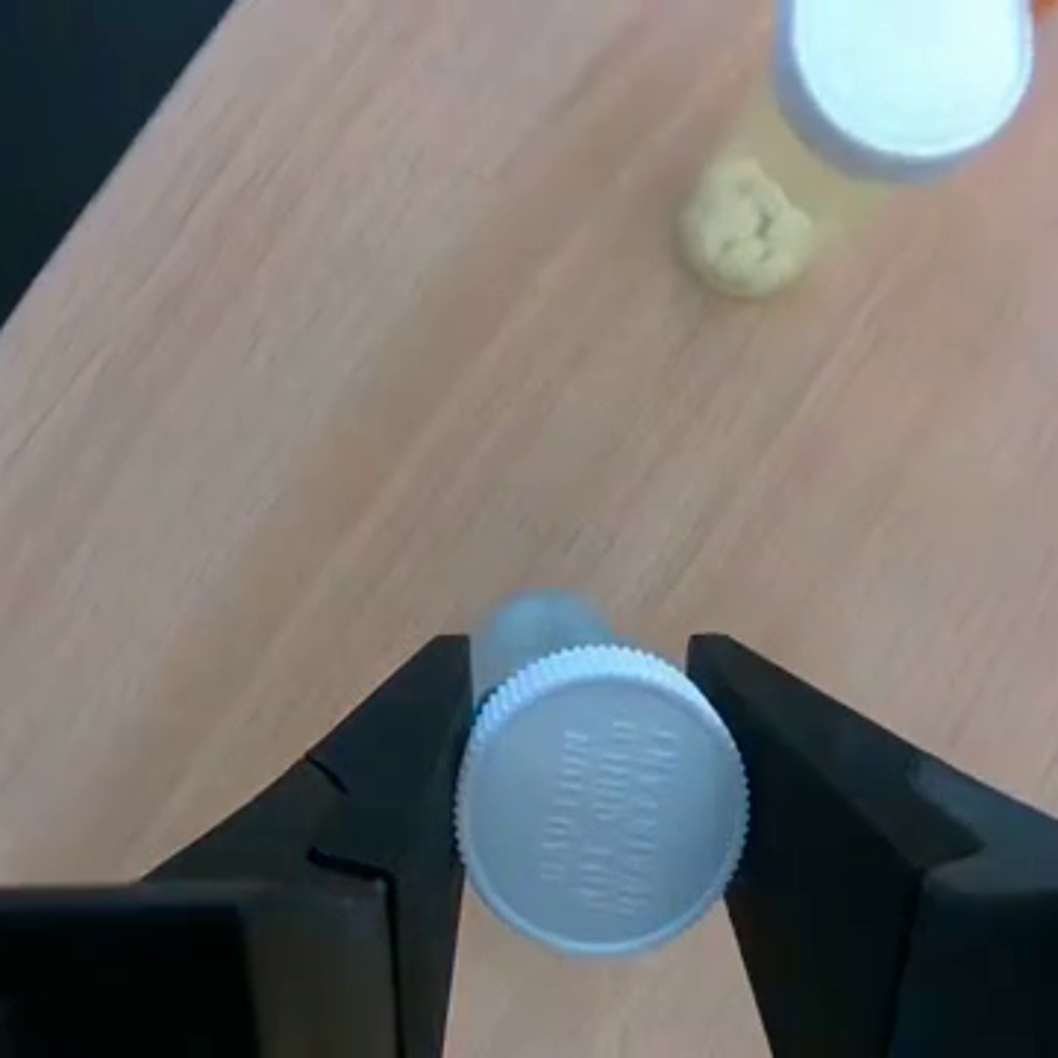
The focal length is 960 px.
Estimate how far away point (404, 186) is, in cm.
16.4
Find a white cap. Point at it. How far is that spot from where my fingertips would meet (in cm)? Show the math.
Where the fingertips would meet: pixel (602, 687), depth ~ 10.9 cm
White cap: pixel (598, 777), depth ~ 9.4 cm
Ahead = object depth - fingertip depth = 9.4 - 10.9 = -1.5 cm
Right of the fingertips ~ -0.2 cm
Down from the fingertips ~ 0.6 cm
Total distance = sqrt(ahead**2 + right**2 + down**2) = sqrt((-1.5)**2 + (-0.2)**2 + 0.6**2) = 1.6 cm
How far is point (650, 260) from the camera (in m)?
0.165
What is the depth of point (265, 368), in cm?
16.0
